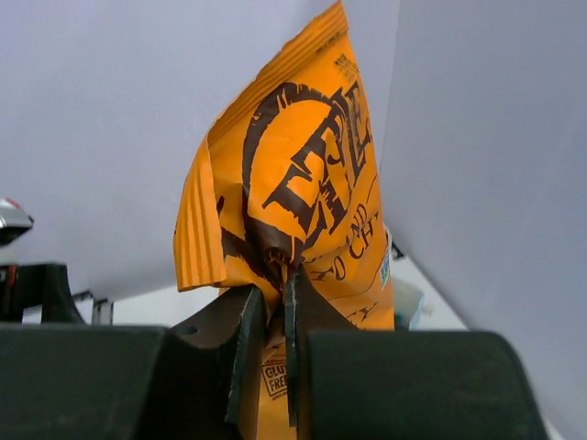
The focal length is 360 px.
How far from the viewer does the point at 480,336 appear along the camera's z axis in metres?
0.034

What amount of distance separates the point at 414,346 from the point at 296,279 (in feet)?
0.270

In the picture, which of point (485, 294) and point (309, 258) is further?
point (485, 294)

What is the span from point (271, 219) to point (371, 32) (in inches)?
27.59

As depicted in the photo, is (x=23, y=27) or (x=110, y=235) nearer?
(x=23, y=27)

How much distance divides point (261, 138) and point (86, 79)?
592 mm

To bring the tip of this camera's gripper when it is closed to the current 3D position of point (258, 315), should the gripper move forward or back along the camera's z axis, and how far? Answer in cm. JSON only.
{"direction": "back", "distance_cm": 4.3}

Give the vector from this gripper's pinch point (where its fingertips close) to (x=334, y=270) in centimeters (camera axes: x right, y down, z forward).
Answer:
(2.3, 0.3, 0.2)

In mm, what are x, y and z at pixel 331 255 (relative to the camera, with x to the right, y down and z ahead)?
(15, 12, 147)

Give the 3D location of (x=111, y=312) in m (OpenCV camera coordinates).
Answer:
(-0.414, 0.197, 0.809)

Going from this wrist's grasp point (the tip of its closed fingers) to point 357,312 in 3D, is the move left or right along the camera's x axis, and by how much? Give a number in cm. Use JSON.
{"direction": "right", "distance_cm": 3.8}

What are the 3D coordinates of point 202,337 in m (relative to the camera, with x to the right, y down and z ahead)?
(-0.017, 0.021, 0.068)

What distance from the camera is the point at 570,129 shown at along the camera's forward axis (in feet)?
1.465

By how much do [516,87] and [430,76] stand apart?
0.603ft

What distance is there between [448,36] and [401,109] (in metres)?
0.186

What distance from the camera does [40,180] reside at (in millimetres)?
646

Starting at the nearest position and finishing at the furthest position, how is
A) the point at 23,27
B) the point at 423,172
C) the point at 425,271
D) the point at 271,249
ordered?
the point at 271,249, the point at 23,27, the point at 423,172, the point at 425,271

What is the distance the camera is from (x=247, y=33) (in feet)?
2.008

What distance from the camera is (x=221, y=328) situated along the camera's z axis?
76 millimetres

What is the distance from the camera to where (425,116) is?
2.289 ft

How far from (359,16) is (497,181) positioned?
0.386 metres

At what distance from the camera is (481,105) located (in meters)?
0.566

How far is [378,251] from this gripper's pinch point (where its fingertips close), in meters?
0.059

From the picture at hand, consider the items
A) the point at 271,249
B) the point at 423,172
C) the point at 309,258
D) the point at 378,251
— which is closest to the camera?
the point at 271,249

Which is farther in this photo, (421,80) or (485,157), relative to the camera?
(421,80)

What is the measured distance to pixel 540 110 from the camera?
1.565 feet

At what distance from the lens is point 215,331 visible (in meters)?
0.073
